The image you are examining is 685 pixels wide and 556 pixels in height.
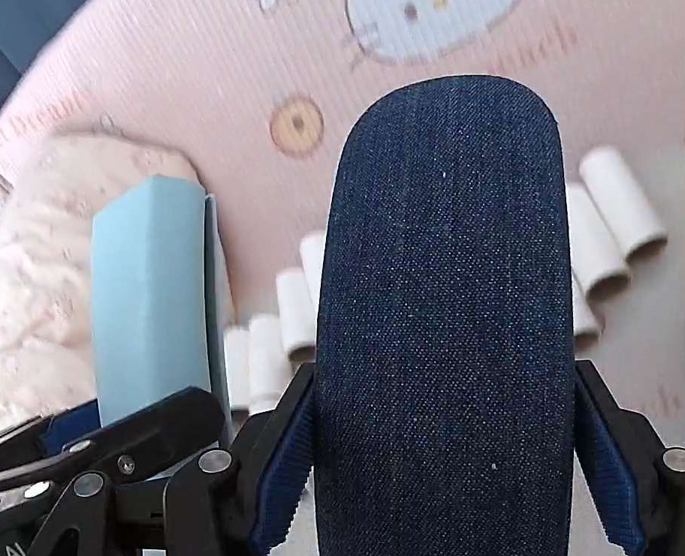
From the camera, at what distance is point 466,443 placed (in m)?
0.078

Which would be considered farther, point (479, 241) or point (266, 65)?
point (266, 65)

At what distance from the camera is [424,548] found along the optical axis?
7.8 centimetres

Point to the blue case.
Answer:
[151, 296]

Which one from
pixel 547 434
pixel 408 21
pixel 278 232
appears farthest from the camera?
pixel 278 232

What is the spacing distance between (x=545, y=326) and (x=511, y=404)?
0.016 meters

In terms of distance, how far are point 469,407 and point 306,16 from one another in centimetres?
42.6

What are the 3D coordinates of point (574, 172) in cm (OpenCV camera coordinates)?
(21.1, -9.7, 37.7)

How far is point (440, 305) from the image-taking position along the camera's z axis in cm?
8.5

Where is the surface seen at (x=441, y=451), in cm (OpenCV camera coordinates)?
(1.7, 3.2, 8.0)

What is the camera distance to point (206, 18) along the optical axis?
0.422m

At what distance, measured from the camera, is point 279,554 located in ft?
1.204

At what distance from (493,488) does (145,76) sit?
1.838 feet

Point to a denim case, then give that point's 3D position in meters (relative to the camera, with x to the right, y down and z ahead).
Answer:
(444,364), at (0.018, 0.016, 0.082)

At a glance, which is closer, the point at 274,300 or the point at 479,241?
the point at 479,241

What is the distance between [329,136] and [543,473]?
43.7 cm

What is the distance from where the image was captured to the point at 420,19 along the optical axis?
0.375 meters

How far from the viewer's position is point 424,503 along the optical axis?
0.080 meters

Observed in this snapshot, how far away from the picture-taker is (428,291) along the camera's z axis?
0.283 ft
